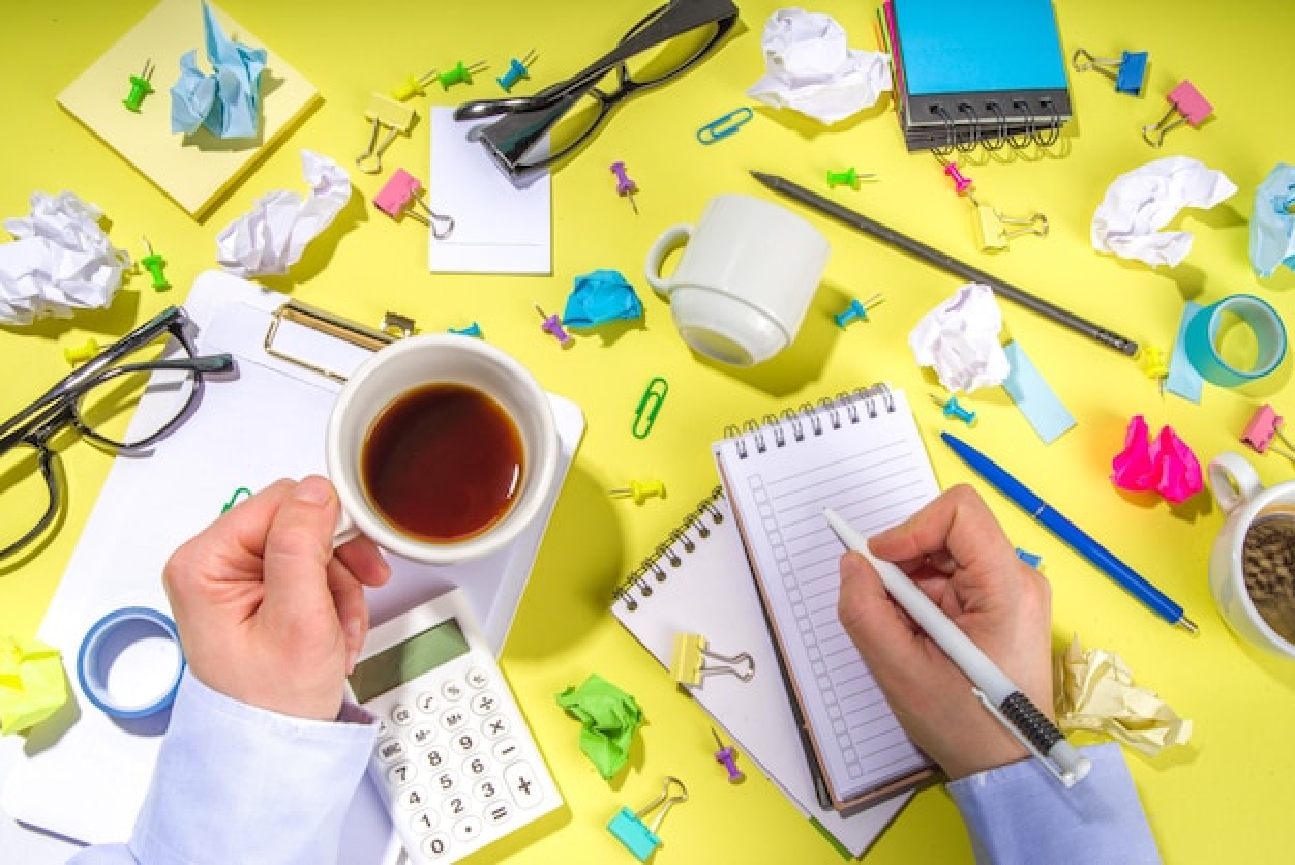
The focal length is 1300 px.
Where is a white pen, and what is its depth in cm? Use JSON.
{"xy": [975, 667], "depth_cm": 48.9}
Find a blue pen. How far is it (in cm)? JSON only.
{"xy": [1070, 534], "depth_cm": 56.5}
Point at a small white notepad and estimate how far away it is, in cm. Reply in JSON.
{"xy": [805, 568], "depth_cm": 55.1}
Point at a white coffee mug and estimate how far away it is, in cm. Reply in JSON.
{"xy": [420, 375], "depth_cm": 48.7}
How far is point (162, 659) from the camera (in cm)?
52.7
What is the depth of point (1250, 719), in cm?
56.8
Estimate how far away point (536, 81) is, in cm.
59.1
